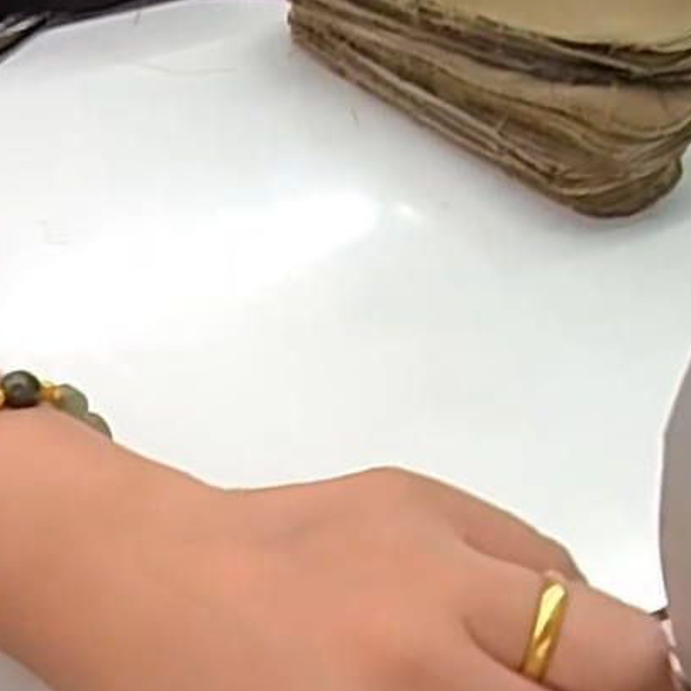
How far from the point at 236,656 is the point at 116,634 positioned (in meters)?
0.030

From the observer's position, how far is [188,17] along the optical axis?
50.9cm

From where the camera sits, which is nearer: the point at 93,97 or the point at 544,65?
the point at 544,65

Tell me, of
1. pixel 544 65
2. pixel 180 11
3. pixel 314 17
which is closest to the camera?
pixel 544 65

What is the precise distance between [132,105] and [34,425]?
26.9cm

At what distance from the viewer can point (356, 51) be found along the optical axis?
1.473ft

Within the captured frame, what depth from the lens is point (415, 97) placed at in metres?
0.434

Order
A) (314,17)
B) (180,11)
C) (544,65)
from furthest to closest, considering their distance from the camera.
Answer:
(180,11)
(314,17)
(544,65)

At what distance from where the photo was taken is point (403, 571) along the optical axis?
180 millimetres

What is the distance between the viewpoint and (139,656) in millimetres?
192

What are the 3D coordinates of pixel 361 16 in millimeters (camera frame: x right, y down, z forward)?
(6, -142, 433)

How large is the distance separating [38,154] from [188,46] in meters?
0.092

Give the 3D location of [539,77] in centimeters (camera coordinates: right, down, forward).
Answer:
(7.6, -10.6, 40.3)

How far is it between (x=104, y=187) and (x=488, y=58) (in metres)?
0.187

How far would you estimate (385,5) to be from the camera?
424mm

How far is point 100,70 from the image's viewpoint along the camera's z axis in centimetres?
47.4

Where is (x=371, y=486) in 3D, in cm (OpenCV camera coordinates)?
(0.5, 2.9, 20.3)

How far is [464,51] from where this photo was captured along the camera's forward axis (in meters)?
0.413

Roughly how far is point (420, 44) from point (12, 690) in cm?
29.8

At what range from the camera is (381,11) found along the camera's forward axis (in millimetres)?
426

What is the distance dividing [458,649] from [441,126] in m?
0.297

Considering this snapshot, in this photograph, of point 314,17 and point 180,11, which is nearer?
point 314,17
